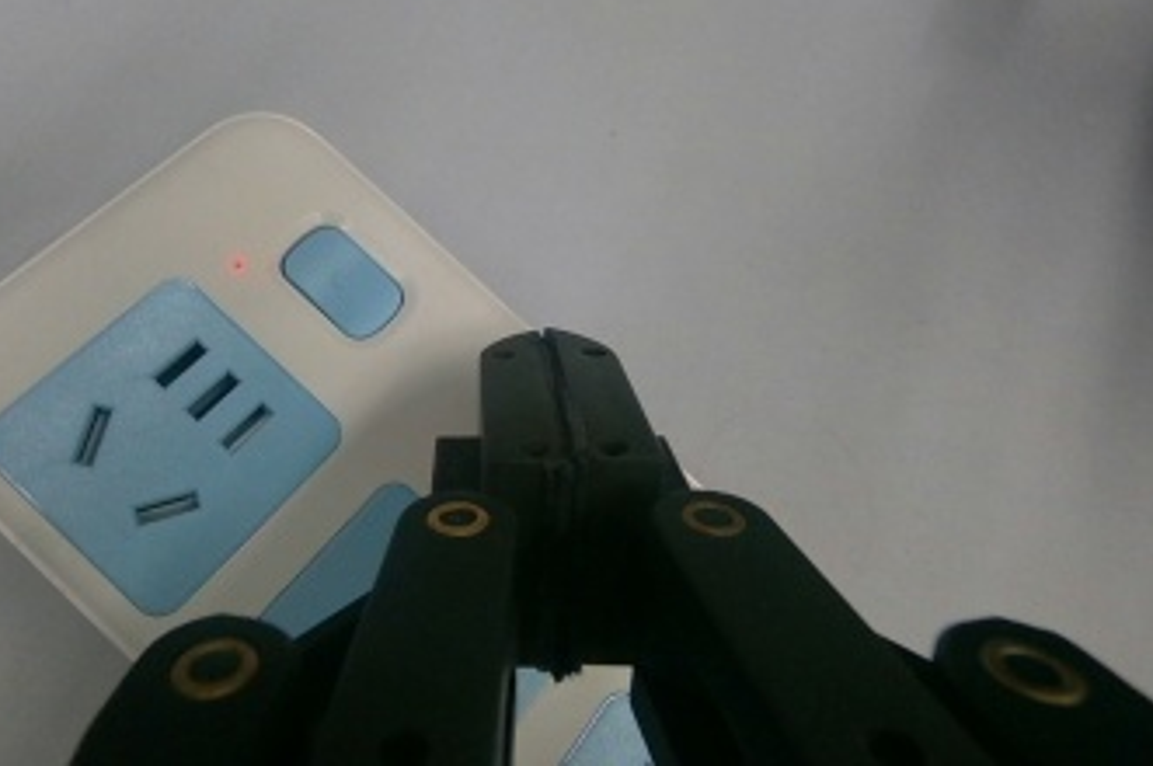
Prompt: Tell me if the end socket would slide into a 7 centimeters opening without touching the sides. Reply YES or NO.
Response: YES

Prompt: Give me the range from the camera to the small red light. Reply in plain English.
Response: Its depth is about 11.3 centimeters.

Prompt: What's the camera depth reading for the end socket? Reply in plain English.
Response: Close to 10.3 centimeters.

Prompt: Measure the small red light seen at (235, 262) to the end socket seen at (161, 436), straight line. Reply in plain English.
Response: That's roughly 2.8 centimeters.

